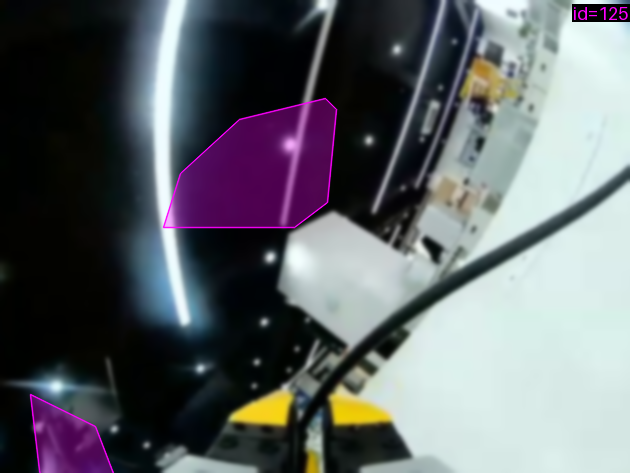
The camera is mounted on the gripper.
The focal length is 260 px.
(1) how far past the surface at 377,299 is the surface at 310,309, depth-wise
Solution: About 0.73m
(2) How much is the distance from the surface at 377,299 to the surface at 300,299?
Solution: About 1.21m
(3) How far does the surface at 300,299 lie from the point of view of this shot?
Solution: About 3.58m
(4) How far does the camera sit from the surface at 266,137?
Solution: About 2.72m
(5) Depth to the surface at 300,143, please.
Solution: About 2.72m
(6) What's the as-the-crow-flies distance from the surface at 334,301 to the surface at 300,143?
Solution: About 1.92m
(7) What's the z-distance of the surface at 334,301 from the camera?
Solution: About 3.19m
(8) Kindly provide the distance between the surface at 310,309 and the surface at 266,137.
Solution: About 2.31m
